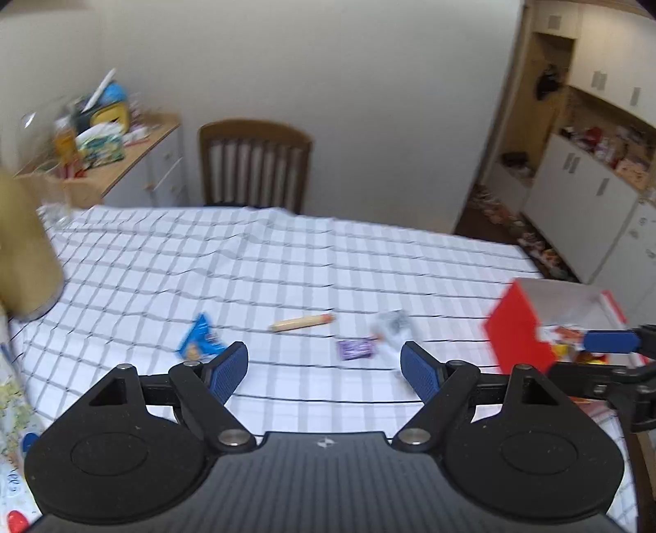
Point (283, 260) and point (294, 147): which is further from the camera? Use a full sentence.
Depth comparison of point (283, 260) and point (294, 147): the farther is point (294, 147).
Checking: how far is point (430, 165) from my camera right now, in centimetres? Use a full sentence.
The camera sees point (430, 165) at a depth of 123.8 cm.
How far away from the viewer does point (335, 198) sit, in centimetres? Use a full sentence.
Along the camera's viewing axis, point (335, 198) is 132.0 cm out.
